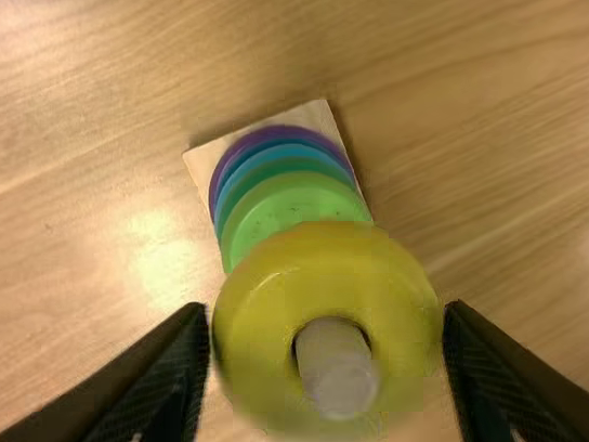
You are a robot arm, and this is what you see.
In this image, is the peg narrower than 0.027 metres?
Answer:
Yep.
